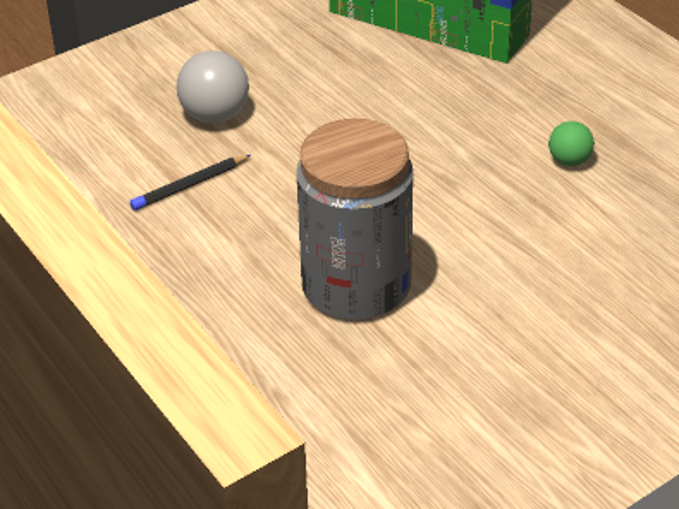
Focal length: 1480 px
Q: Checking: how far is the ball @ <571, 143> from the pencil @ <186, 183>?
A: 0.34 m
Q: So which is further, the pencil @ <186, 183> or the jar @ <354, 217>?
A: the pencil
Q: Does the ball @ <571, 143> lie beyond 2 m of the camera? Yes or no?
A: no
